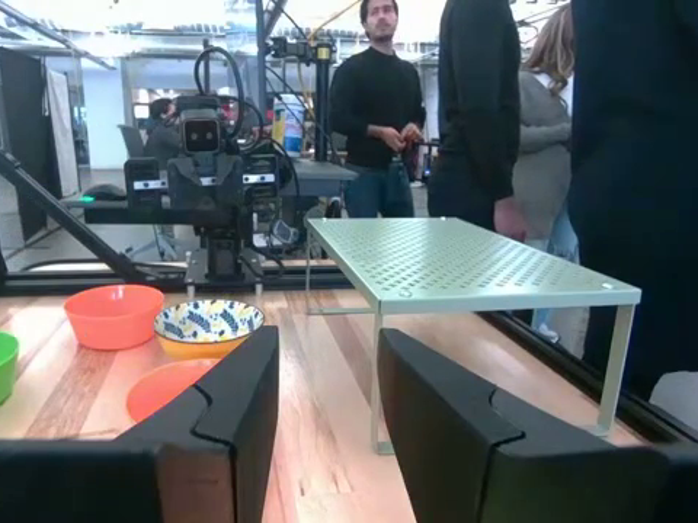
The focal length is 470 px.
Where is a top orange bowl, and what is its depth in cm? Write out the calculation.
Pixel: (99, 326)
Opposite edges: (69, 317), (154, 317)
Size in the image = 154 - 69 = 85 px
Physical size ~ 9.5 cm
Distance from the camera = focal length * physical size / size in the image = 470 * 9.5 / 85 = 52.5 cm
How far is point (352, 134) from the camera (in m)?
1.93
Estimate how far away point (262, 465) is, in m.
0.08
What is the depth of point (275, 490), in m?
0.34
